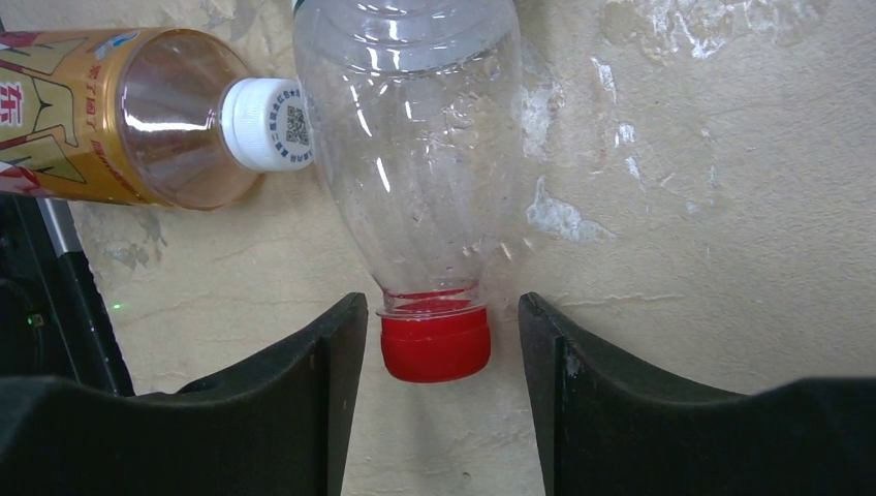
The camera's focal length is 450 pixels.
**Question:** To get the red cap at (436, 346) sliding away from the yellow bottle at (144, 121), which side of it do I hit, right or left, camera view?
**Answer:** left

**Question:** After releasing the yellow bottle at (144, 121), which way in the camera image should the wrist move to get to the red cap at (436, 346), left or right?
**Answer:** right

